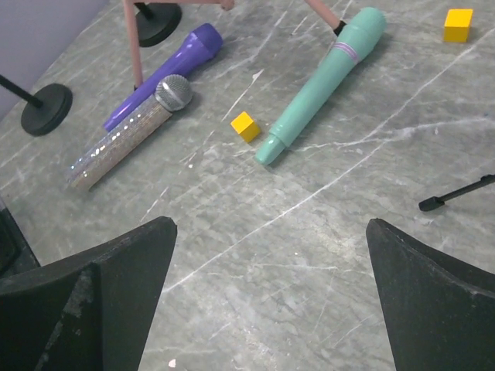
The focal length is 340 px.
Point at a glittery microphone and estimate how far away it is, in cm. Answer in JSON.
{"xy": [173, 93], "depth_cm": 48.4}
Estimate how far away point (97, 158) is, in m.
0.50
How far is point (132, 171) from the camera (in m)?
0.51
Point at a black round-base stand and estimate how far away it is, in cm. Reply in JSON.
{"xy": [42, 119], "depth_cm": 62.7}
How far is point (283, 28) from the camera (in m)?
0.51
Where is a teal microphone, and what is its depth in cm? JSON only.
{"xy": [363, 30], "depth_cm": 40.3}
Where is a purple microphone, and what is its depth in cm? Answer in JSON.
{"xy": [201, 45], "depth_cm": 51.2}
